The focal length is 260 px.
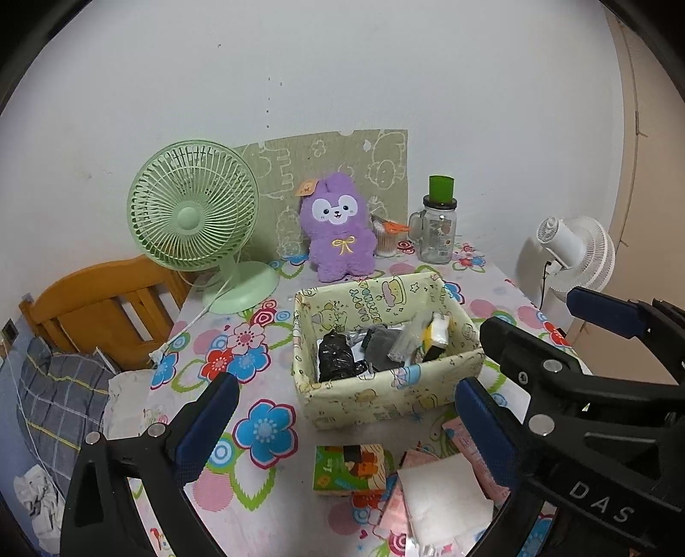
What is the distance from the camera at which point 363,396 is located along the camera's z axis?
9.20 inches

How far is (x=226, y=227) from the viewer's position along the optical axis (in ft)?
1.180

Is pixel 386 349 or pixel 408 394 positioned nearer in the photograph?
pixel 408 394

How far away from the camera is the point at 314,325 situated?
37.4 cm

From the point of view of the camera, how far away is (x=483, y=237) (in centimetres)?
70.2

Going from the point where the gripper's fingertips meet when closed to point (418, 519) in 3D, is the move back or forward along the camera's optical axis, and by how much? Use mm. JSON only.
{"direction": "forward", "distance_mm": 36}

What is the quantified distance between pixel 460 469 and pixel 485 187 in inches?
26.94

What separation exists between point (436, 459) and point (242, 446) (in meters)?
0.227

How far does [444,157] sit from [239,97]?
493mm

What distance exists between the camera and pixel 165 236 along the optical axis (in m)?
0.325

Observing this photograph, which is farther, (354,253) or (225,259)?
(354,253)

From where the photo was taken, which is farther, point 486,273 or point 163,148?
point 486,273

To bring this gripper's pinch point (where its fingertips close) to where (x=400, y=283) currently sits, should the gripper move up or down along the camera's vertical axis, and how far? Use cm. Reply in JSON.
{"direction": "up", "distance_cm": 5.7}

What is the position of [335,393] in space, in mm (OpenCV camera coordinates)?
(-8, 83, 224)

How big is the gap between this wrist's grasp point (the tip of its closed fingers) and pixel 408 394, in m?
0.149

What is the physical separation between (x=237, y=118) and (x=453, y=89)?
49.8 centimetres

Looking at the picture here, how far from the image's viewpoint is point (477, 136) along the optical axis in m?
0.518

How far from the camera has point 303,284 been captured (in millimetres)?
537

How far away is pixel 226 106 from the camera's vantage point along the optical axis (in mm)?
398

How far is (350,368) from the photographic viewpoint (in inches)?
12.83

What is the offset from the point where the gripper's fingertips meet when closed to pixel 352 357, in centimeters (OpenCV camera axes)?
(0.9, 4.2, 21.1)

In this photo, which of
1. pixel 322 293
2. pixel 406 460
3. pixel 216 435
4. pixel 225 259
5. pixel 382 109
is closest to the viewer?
pixel 216 435

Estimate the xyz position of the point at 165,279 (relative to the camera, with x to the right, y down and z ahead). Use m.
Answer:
(-0.454, -0.052, 0.554)

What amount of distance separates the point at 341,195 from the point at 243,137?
250mm

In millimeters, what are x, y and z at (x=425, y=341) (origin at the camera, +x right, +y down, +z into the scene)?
(92, 48, 289)

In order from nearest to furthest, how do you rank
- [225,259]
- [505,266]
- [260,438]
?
[260,438] < [225,259] < [505,266]

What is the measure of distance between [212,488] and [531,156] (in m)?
1.026
